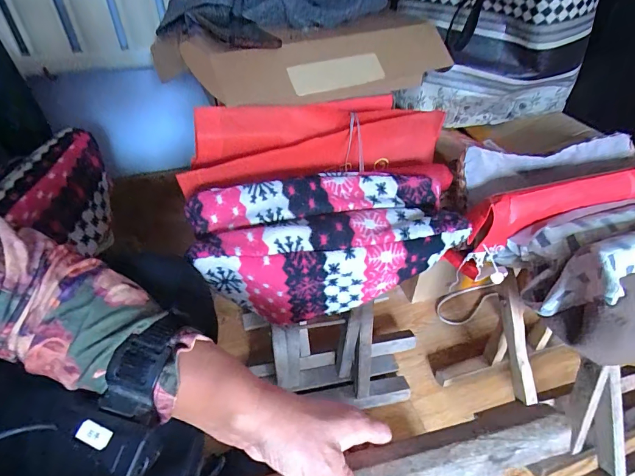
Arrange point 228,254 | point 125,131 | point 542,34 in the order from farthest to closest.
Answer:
point 125,131
point 542,34
point 228,254

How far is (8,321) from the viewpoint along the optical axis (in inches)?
10.32

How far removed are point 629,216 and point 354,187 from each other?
35.3 centimetres

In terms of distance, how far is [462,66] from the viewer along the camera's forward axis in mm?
669

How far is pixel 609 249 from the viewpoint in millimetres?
404

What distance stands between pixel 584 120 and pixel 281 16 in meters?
0.655

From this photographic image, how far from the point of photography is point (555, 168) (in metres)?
0.587

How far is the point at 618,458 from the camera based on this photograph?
0.527 meters

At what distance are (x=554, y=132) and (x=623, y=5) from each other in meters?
0.235

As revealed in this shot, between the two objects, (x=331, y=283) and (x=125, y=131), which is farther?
(x=125, y=131)

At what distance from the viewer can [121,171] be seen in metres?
1.013

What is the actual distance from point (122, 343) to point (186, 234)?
0.749 metres

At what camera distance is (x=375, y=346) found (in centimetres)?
71.0

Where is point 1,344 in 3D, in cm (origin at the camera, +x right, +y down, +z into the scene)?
(-22.7, 7.6, 26.9)

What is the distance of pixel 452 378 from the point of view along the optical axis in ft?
2.260

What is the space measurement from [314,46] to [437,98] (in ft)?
0.851

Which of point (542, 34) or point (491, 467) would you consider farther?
point (542, 34)

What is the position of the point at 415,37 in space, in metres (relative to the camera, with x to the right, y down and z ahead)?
(0.155, -0.318, 0.594)

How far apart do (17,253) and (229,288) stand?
211mm

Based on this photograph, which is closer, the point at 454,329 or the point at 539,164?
the point at 539,164

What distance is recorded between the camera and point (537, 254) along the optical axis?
1.584 feet

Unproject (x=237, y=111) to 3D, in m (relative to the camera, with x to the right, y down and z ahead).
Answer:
(-0.102, -0.162, 0.479)

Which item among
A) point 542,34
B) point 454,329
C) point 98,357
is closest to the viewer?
point 98,357
